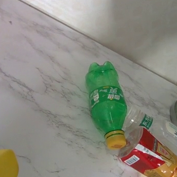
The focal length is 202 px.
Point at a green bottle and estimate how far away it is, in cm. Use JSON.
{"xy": [105, 103], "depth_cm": 31.7}
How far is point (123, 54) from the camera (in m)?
0.58
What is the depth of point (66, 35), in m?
0.46
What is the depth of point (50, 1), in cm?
44.7
